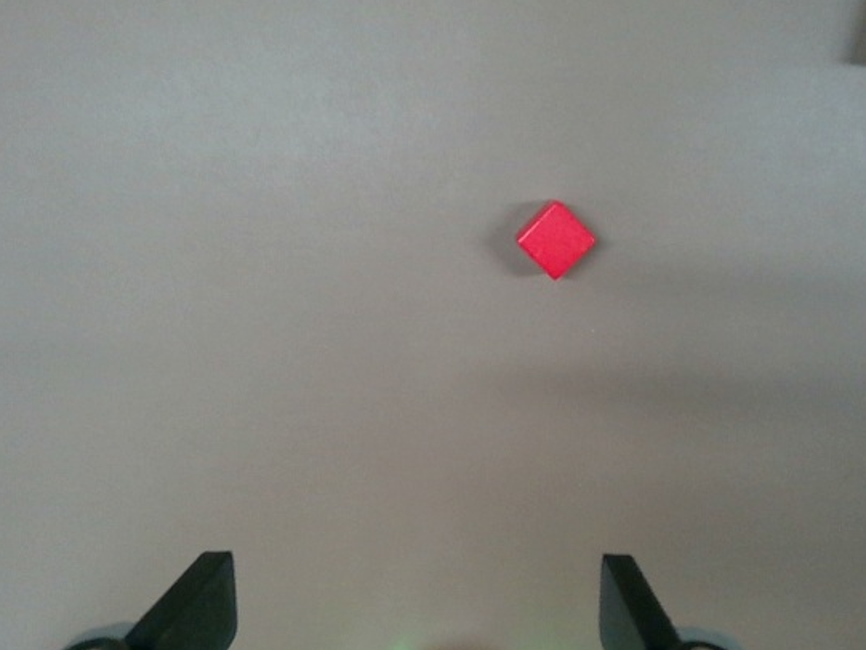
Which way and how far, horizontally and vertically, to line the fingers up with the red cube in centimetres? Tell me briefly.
Jog 9.5 cm right and 13.1 cm up.
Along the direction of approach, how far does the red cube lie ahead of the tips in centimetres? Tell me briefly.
About 38.1 cm along the axis.
